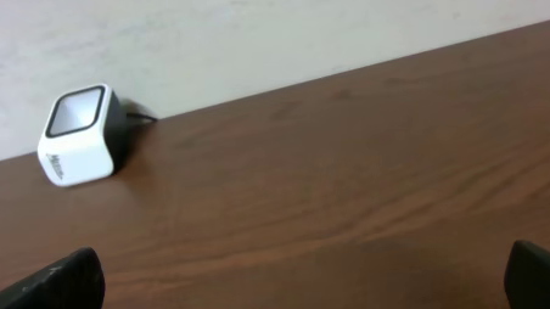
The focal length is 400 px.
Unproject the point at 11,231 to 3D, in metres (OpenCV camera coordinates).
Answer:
(-0.296, 0.087, 0.463)

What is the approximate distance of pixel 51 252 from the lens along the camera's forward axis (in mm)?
411

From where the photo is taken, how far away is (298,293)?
0.947 ft

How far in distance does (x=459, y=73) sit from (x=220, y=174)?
1.081 feet

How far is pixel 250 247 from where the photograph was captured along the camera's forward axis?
0.341 meters

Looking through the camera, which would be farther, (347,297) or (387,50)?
(387,50)

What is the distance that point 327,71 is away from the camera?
1.918 feet

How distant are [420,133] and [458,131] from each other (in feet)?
0.123

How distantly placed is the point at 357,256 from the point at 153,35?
41.2 centimetres

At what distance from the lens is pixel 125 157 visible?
54.3 centimetres

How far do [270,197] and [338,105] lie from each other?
18.4 centimetres

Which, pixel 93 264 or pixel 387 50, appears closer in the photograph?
pixel 93 264

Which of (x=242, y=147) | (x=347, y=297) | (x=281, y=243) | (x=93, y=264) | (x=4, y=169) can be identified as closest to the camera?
(x=93, y=264)

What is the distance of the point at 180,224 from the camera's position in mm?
392

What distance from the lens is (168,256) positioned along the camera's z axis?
0.360 metres

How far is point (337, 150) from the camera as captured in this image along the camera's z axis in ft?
1.399

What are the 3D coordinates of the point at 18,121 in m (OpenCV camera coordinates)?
(-0.380, -0.050, 0.605)

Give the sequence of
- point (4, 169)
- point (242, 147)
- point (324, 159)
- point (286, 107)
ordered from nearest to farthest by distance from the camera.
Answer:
point (324, 159) → point (242, 147) → point (286, 107) → point (4, 169)

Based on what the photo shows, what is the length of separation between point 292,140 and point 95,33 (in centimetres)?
31.1

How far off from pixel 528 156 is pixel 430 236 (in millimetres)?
132

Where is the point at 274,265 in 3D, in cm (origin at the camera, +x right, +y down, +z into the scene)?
(0.0, 8.8, 31.7)

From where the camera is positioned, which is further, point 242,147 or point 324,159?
point 242,147

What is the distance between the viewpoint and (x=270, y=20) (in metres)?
0.540
